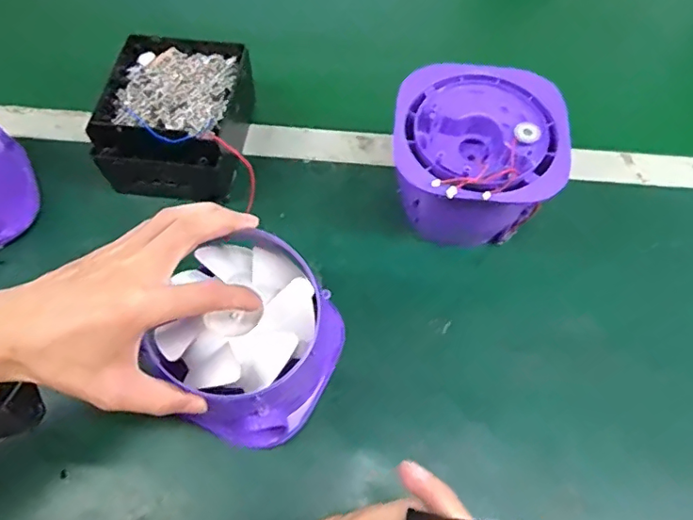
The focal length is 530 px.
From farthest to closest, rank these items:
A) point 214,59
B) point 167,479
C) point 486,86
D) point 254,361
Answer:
1. point 214,59
2. point 486,86
3. point 167,479
4. point 254,361

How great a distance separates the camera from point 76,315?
0.953 feet

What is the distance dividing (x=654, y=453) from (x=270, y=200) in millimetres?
385

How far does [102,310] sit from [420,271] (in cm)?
28.1

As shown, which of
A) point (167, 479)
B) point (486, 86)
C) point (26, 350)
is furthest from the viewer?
point (486, 86)

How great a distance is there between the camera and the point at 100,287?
0.30 meters

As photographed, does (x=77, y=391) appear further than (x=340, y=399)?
No

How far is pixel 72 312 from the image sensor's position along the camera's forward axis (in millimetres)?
292

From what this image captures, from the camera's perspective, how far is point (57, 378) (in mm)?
294

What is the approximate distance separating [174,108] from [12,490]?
1.091 ft

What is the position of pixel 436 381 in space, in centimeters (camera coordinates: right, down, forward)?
(7.5, 10.1, 44.0)

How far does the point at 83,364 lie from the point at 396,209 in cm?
30.6

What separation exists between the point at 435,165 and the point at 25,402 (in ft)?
1.09

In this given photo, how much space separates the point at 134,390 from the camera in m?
0.31

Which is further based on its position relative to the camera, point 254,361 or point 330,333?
point 330,333

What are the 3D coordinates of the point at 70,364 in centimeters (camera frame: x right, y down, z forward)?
(-15.3, 5.7, 29.2)

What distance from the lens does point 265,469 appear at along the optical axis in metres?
0.41

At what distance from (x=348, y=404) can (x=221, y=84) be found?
1.029ft

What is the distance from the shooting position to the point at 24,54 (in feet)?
3.35

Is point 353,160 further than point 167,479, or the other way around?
point 353,160

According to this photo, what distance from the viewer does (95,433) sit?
1.370 ft

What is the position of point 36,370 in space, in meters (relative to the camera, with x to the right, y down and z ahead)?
(-0.171, 0.061, 0.291)

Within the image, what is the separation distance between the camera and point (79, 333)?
0.29 meters
